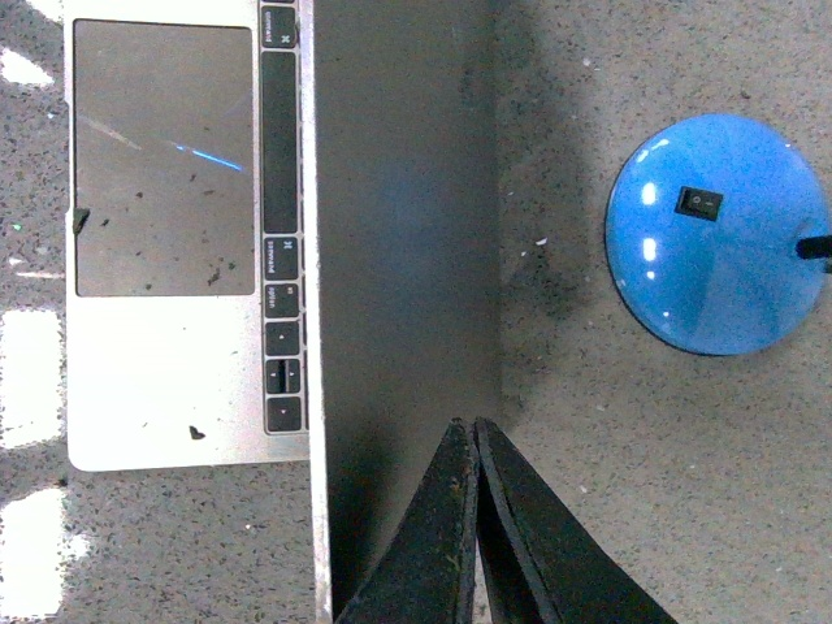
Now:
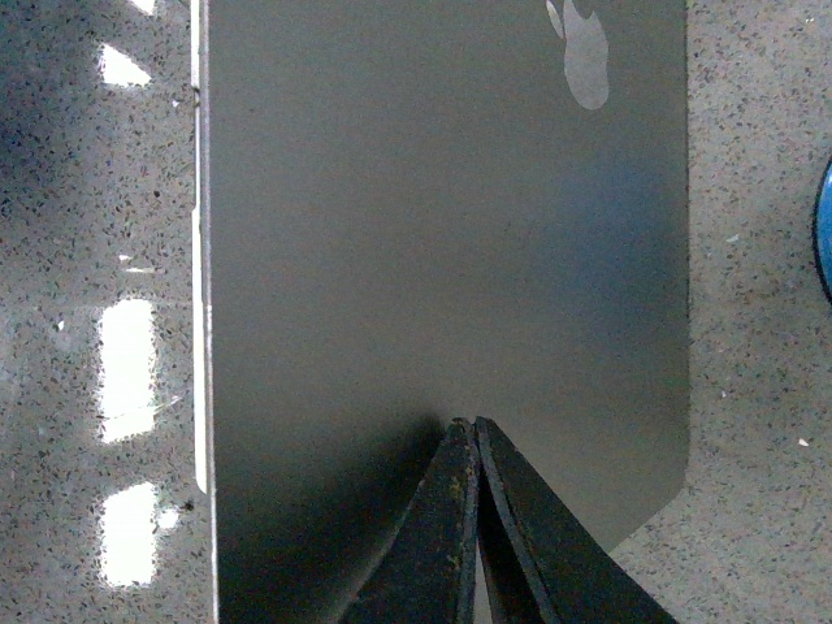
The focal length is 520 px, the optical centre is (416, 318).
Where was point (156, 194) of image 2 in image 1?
[31, 197]
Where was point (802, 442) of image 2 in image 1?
[599, 408]
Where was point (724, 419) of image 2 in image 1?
[538, 390]
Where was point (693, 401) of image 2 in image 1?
[512, 376]
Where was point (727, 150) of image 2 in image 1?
[536, 170]
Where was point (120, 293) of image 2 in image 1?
out of view
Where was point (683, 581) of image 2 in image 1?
hidden
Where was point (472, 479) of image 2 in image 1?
on the gripper
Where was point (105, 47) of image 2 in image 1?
out of view
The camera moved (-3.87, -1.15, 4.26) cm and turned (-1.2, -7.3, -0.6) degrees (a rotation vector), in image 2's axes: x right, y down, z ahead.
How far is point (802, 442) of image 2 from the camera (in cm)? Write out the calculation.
Same point in image 1: (599, 408)
Lens distortion: small
With the camera's turn undone = (599, 408) rotated by (1.2, 7.3, 0.6) degrees = (676, 404)
Disparity in x = 676 - 802 = -126 px
Pixels from centre = 676 - 416 = 260 px
Depth = (focal length * move right - pixels from centre * move ahead) / disparity = (520 * (-3.87) - 260 * 4.26) / (-126) = (-2012.4 - 1107.6) / (-126) = -3120 / (-126) = 24.8 cm
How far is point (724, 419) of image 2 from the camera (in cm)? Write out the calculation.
Same point in image 1: (538, 390)
Lens distortion: small
With the camera's turn undone = (538, 390) rotated by (1.2, 7.3, 0.6) degrees = (609, 383)
Disparity in x = 609 - 724 = -115 px
Pixels from centre = 609 - 416 = 193 px
Depth = (focal length * move right - pixels from centre * move ahead) / disparity = (520 * (-3.87) - 193 * 4.26) / (-115) = (-2012.4 - 822.18) / (-115) = -2834.58 / (-115) = 24.6 cm
